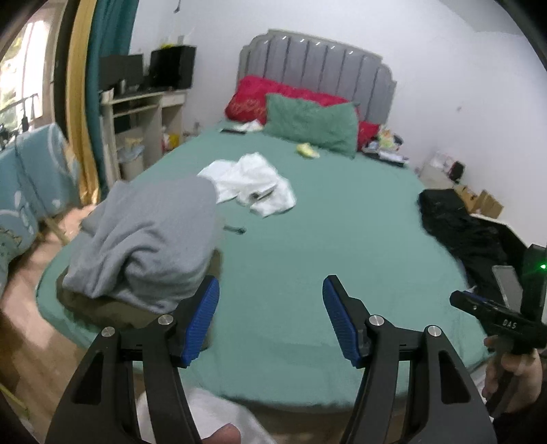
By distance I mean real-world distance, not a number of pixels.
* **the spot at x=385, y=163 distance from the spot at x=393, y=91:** 86.2 cm
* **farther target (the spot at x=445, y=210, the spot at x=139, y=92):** the spot at x=139, y=92
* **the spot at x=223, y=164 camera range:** 73.9 cm
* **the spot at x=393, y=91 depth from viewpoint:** 135.0 cm
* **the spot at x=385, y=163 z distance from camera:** 120.5 cm
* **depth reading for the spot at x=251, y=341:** 28.0 cm
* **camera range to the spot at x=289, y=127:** 119.1 cm
